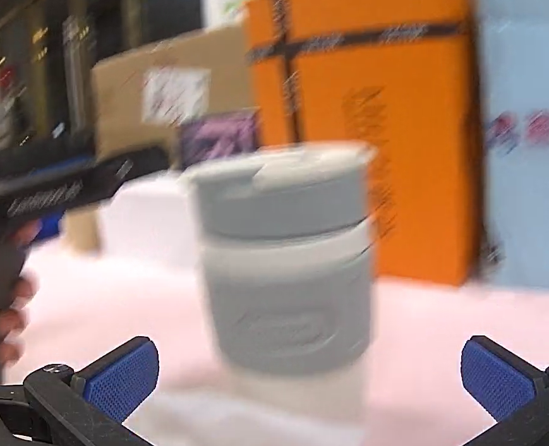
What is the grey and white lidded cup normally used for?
It is used for holding and drinking beverages.
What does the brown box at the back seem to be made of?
Cardboard
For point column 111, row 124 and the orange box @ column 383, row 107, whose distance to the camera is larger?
point column 111, row 124
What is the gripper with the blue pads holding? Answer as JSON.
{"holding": null}
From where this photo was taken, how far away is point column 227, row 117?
0.540 metres
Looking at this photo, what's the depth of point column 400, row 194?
0.394 metres
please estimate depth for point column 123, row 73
0.675 metres
